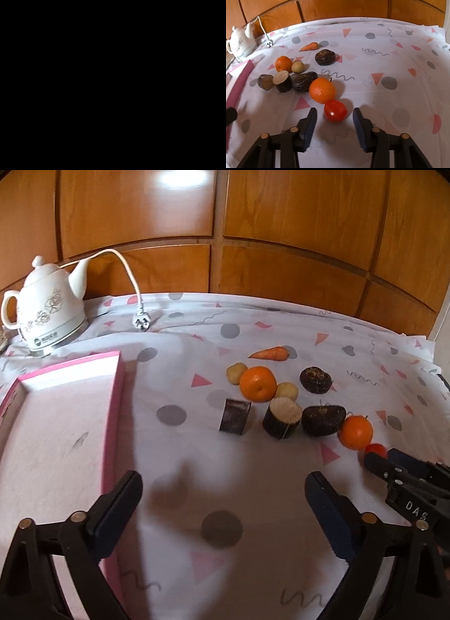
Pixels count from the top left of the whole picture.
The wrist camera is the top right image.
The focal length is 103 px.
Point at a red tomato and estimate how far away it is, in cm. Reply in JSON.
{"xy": [335, 111], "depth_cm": 11.8}
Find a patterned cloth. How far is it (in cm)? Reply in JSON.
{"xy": [394, 59], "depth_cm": 19.8}
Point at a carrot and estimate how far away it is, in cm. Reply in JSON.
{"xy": [310, 46], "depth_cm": 25.6}
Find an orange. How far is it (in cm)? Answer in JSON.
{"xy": [322, 91], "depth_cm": 13.2}
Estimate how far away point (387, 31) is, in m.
0.247
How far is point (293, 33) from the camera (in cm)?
38.2
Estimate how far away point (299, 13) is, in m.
0.366
